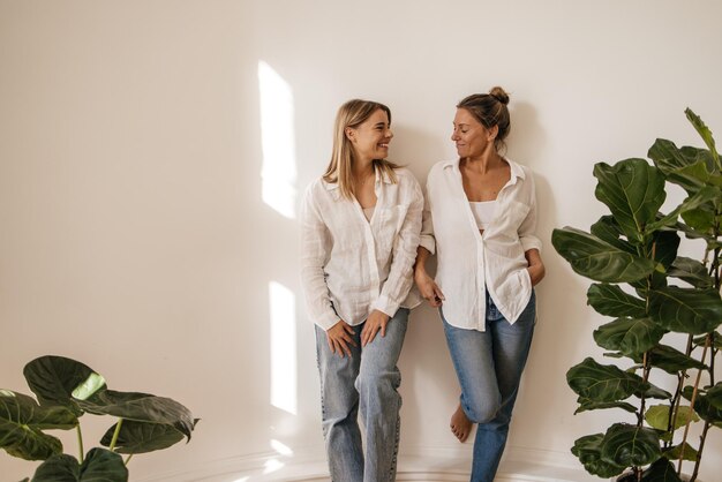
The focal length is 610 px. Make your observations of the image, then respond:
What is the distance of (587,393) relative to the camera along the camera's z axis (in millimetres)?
1591

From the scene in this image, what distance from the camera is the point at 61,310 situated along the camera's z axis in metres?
2.30

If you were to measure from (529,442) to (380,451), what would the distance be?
755 millimetres

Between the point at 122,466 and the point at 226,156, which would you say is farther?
the point at 226,156

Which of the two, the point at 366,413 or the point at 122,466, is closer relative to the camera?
the point at 122,466

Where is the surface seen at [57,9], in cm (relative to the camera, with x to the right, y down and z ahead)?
(-111, -85, 221)

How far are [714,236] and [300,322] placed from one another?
62.3 inches

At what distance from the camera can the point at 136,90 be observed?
91.0 inches

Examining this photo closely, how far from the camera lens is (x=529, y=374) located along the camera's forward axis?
2531 mm

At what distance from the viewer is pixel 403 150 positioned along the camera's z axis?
2.48m

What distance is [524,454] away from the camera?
2.57 m

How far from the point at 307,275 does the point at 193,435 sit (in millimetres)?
854

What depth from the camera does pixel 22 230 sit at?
2.24 metres

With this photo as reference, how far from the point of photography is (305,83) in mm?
2424

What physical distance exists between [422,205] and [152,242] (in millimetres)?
1070

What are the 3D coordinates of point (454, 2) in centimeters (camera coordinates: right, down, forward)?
(37, -94, 238)

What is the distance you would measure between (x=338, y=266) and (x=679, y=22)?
62.1 inches

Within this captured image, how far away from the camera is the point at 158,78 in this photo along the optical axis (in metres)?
2.33

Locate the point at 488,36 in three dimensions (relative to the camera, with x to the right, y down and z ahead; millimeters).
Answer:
(500, -804, 2377)

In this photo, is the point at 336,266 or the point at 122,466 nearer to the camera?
the point at 122,466

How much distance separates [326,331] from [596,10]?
159 cm
